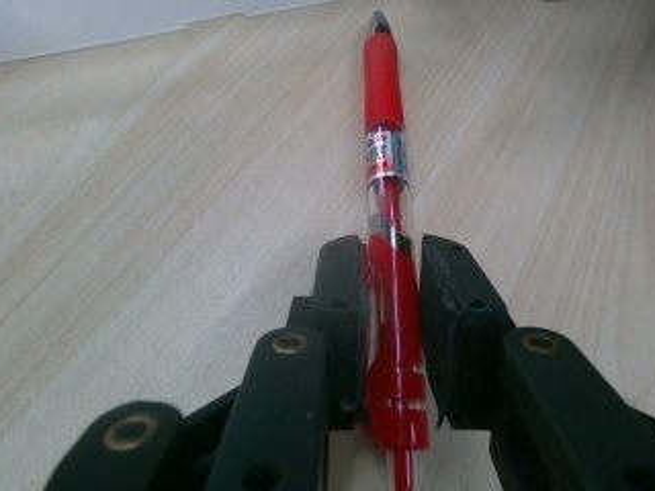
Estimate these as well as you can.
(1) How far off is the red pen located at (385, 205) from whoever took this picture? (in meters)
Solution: 0.108 meters.
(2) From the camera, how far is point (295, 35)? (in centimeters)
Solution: 15.4 centimeters.
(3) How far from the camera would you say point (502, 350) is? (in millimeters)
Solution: 61 millimeters.
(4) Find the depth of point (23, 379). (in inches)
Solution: 3.9 inches.
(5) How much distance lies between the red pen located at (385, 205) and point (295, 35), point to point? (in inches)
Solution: 3.2 inches.
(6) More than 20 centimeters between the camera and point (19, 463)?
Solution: Nope.
